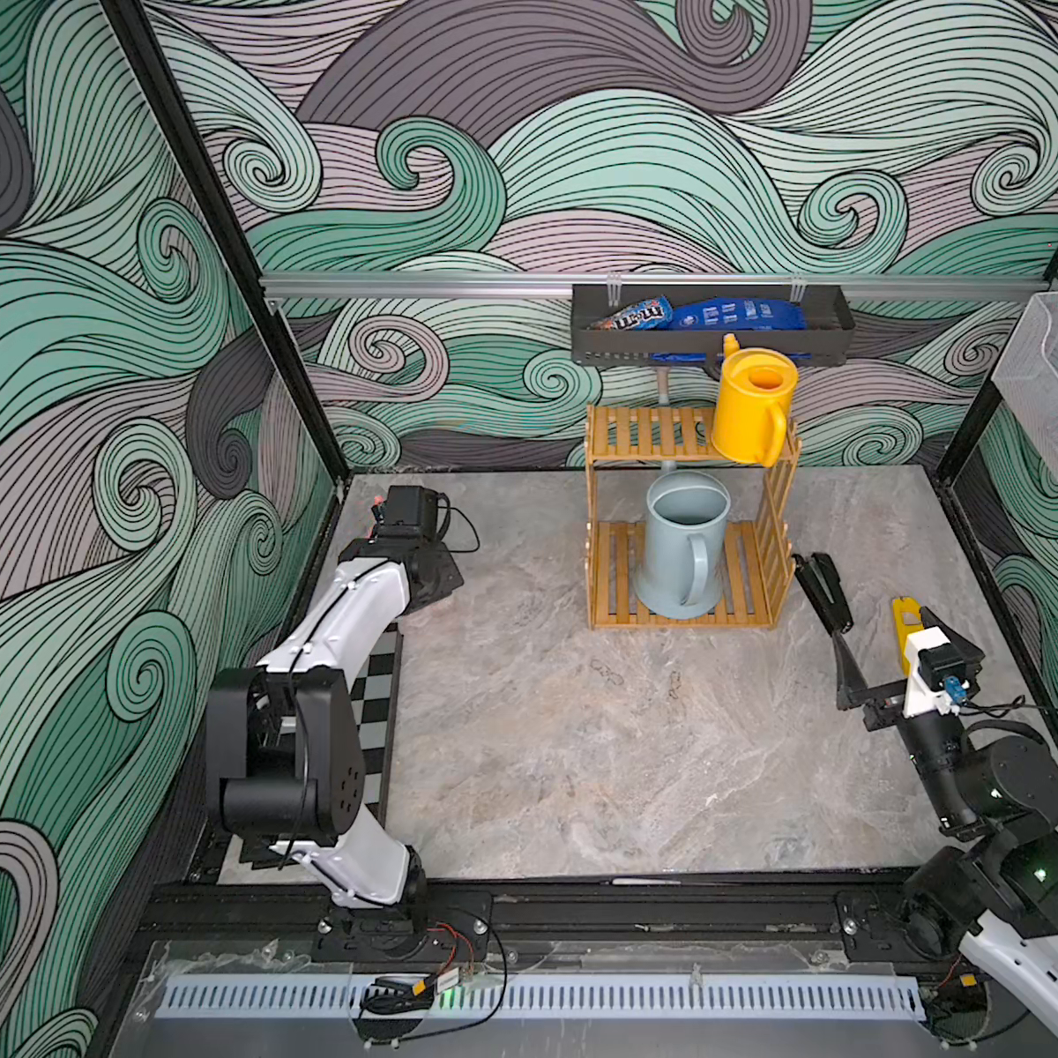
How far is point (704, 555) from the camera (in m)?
0.836
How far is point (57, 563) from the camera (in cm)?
64.7
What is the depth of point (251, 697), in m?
0.458
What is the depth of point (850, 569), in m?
1.089
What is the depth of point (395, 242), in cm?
94.3
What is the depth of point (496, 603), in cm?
105.0
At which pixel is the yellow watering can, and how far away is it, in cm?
(748, 426), 79.2 cm
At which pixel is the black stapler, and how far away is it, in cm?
(820, 579), 105.4 cm
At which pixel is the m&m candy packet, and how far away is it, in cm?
(655, 315), 93.2 cm
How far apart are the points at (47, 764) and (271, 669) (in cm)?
36.1
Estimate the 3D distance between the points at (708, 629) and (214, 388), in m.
0.800
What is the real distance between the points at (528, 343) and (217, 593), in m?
0.605
